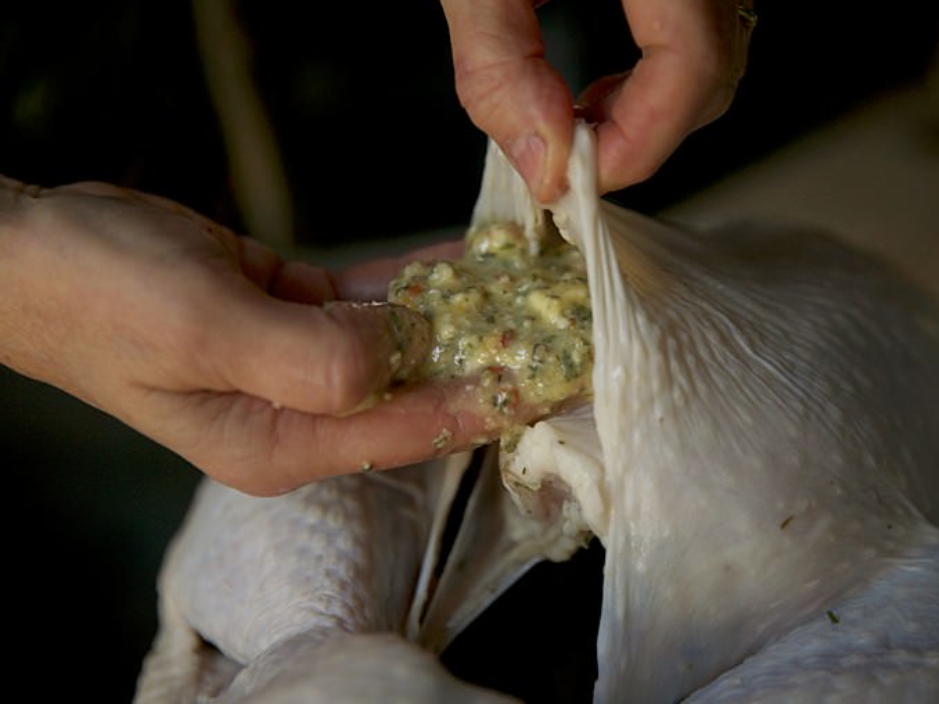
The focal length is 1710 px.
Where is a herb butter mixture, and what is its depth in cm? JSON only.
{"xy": [506, 316], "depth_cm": 56.6}
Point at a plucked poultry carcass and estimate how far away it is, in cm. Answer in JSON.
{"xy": [690, 485], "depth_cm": 53.2}
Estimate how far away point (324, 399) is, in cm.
51.6
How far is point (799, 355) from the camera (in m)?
0.586
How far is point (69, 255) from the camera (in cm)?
53.9
